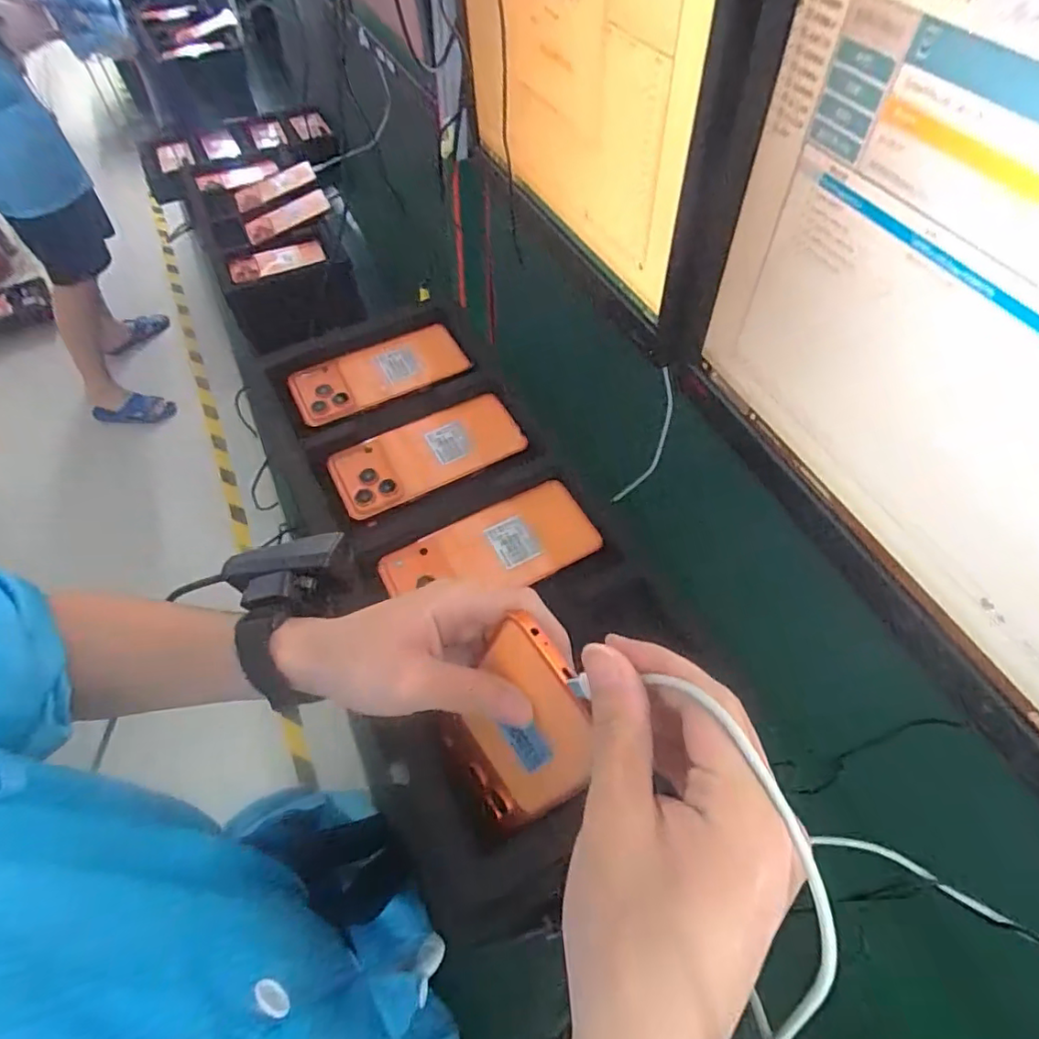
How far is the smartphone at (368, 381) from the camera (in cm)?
54.6
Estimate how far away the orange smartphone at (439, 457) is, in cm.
49.3
